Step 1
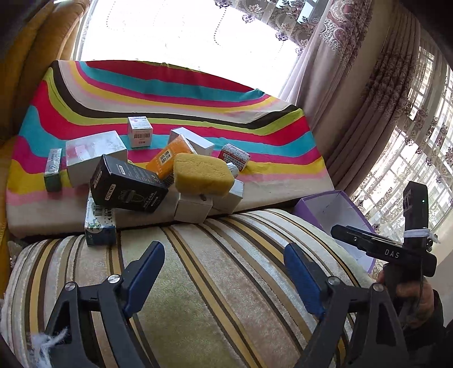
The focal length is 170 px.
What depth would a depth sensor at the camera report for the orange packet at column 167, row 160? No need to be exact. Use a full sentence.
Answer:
The orange packet at column 167, row 160 lies at roughly 22 centimeters from the camera.
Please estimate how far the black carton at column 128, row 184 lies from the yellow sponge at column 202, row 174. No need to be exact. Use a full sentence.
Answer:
The actual distance between the black carton at column 128, row 184 and the yellow sponge at column 202, row 174 is close to 8 centimeters.
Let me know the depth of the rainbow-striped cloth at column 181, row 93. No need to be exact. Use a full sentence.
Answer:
The range from the camera to the rainbow-striped cloth at column 181, row 93 is 58 centimeters.
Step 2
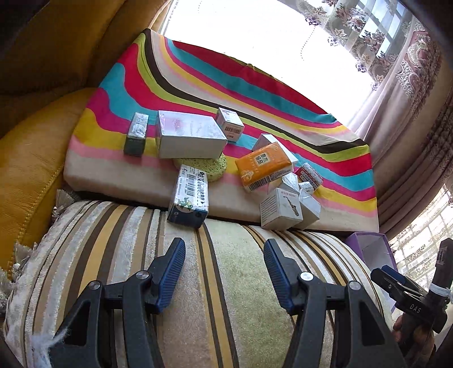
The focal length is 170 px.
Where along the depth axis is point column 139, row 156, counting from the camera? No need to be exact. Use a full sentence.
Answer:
From the viewpoint of this photo, point column 139, row 156 is 21 centimeters away.
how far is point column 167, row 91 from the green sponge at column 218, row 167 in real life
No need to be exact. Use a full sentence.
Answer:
From the green sponge at column 218, row 167 to point column 167, row 91 it is 29 centimeters.
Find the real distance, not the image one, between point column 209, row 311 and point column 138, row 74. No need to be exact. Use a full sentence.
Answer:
Point column 138, row 74 lies at a distance from point column 209, row 311 of about 41 centimeters.
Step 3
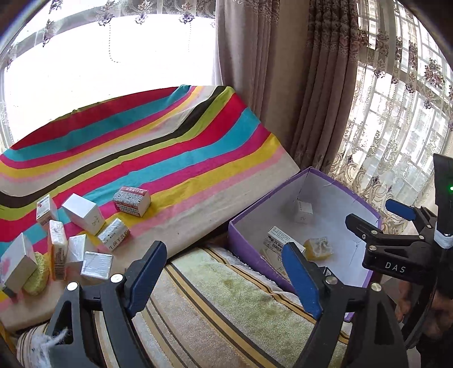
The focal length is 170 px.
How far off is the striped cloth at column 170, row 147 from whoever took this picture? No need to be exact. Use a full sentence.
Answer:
Seen from the camera, the striped cloth at column 170, row 147 lies at a depth of 45 centimeters.
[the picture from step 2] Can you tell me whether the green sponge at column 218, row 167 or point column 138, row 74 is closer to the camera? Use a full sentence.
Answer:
The green sponge at column 218, row 167 and point column 138, row 74 differ in depth, and the closer of them is the green sponge at column 218, row 167.
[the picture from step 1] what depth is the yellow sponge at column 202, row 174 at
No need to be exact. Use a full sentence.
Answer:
Relative to the camera, the yellow sponge at column 202, row 174 sits at a depth of 18 centimeters.
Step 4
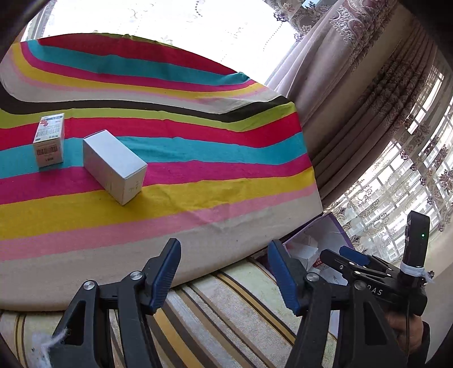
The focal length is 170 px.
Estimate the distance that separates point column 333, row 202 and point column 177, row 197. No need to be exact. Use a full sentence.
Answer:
The segment joining point column 333, row 202 and point column 177, row 197 has a length of 116 centimeters.
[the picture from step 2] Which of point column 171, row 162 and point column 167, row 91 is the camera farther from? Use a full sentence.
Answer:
Out of point column 171, row 162 and point column 167, row 91, the one further from the camera is point column 167, row 91.
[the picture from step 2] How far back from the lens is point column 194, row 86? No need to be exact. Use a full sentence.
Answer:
Measured from the camera, point column 194, row 86 is 45 centimeters away.
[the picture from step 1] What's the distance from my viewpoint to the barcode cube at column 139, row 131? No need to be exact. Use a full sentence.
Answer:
The barcode cube at column 139, row 131 lies at roughly 27 centimeters from the camera.
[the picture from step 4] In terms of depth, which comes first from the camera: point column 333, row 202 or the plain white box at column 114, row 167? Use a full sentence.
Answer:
Weighing point column 333, row 202 against the plain white box at column 114, row 167 for camera distance, the nearer is the plain white box at column 114, row 167.
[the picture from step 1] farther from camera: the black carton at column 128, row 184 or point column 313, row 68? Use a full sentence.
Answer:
Looking at the black carton at column 128, row 184 and point column 313, row 68, the one further back is point column 313, row 68.
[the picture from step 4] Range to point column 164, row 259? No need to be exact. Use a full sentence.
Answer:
The camera is separated from point column 164, row 259 by 9 centimeters.
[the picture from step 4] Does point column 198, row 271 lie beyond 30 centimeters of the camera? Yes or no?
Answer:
No.
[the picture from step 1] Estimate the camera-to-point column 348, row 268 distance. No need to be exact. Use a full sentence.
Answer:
The distance between the lens and point column 348, row 268 is 17 centimeters.
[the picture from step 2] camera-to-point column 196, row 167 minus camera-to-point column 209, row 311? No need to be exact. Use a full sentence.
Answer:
Compared with point column 209, row 311, point column 196, row 167 is farther from the lens by 12 centimeters.
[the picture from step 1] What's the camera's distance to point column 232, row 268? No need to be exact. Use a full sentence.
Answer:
The camera sees point column 232, row 268 at a depth of 15 centimeters.
